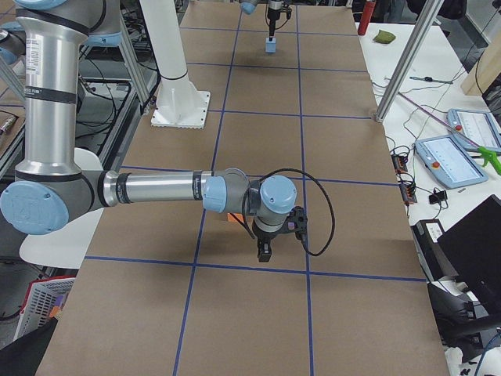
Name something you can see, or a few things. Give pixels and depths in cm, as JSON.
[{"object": "green bean bag", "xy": [383, 37], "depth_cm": 203.5}, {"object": "black laptop", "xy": [472, 246], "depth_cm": 86.9}, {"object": "red bottle", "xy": [367, 12], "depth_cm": 196.7}, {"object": "green plastic grabber tool", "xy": [488, 154], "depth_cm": 133.2}, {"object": "white labelled black box", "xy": [427, 234], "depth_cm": 113.2}, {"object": "white perforated basket", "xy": [42, 294], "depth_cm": 164.2}]
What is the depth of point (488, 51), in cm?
154.8
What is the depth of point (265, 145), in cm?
134.5
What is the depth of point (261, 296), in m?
0.958
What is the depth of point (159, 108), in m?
1.457
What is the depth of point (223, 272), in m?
1.001
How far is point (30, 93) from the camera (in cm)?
54.2
